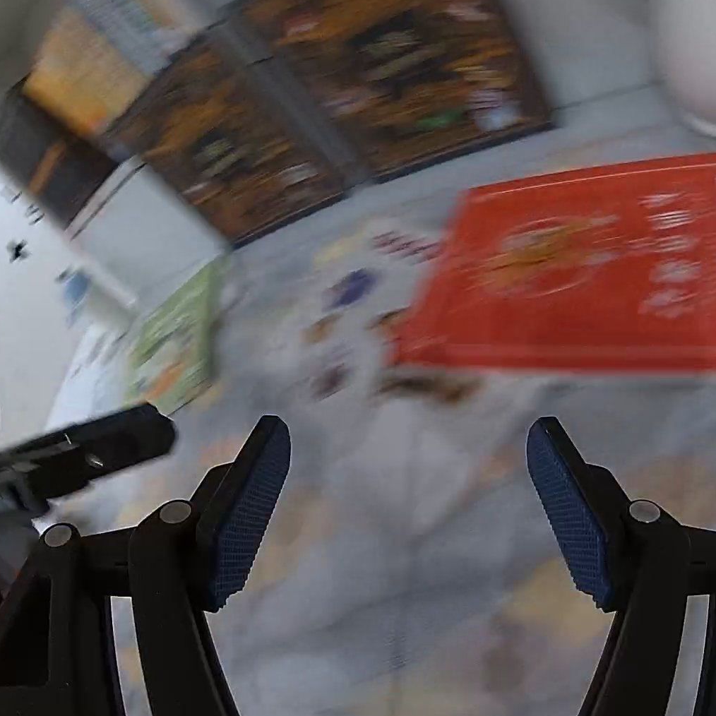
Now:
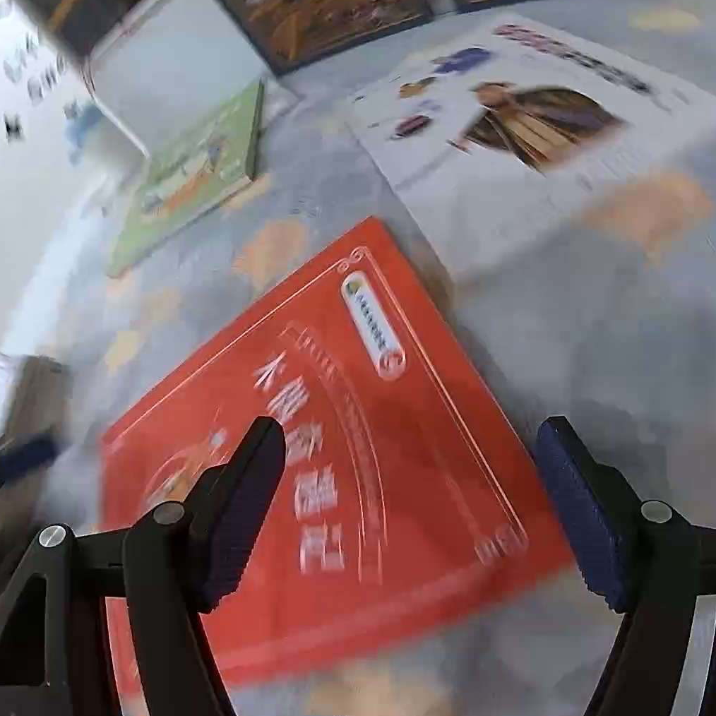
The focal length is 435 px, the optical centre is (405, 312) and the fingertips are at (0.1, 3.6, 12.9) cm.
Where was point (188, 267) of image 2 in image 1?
[171, 461]
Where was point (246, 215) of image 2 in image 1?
[210, 420]
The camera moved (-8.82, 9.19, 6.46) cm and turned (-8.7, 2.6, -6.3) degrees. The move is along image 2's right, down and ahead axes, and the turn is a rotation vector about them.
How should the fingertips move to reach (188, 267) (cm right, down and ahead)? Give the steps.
Match in image 1: (171, 461)
Lens distortion: too large to triangulate
Estimated depth ≈ 28.8 cm
Right of the camera ≈ -15.9 cm
Down from the camera ≈ -3.2 cm
From the fingertips = (right, down, depth) - fingertips = (-15.9, -3.2, 28.8) - (0.1, 3.6, 12.9) = (-16.0, -6.8, 15.9) cm
Would closing now pinch that exact spot? no
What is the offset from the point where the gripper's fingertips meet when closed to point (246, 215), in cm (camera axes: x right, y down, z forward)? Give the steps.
Match in image 1: (210, 420)
Lens distortion: too large to triangulate
Estimated depth ≈ 28.9 cm
Right of the camera ≈ -11.3 cm
Down from the camera ≈ -6.9 cm
From the fingertips = (right, down, depth) - fingertips = (-11.3, -6.9, 28.9) - (0.1, 3.6, 12.9) = (-11.4, -10.5, 16.0) cm
Would closing now pinch that exact spot? no
